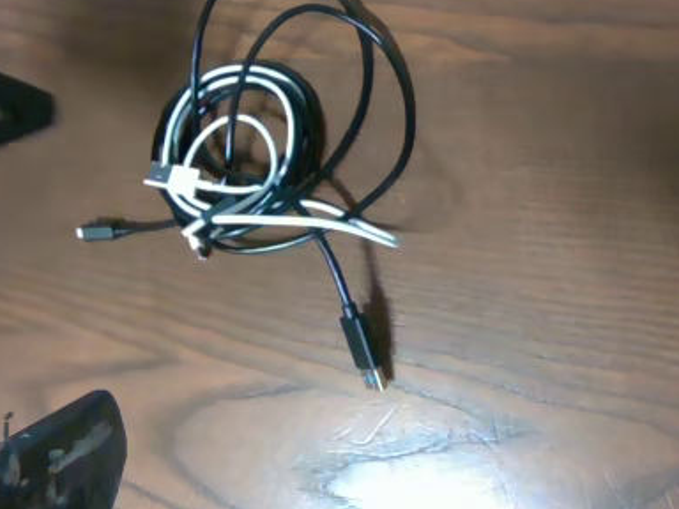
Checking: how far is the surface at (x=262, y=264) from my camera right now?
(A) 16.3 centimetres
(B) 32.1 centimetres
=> (B)
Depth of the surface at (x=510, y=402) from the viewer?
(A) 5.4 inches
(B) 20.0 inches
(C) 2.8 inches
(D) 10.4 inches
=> (D)
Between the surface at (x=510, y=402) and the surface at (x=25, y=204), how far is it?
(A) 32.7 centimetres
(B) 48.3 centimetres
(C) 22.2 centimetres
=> (A)
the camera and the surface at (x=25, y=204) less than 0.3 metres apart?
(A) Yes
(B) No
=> (B)
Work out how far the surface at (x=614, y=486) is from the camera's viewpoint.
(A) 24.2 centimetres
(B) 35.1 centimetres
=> (A)
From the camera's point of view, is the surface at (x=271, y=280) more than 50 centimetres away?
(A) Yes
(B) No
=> (B)
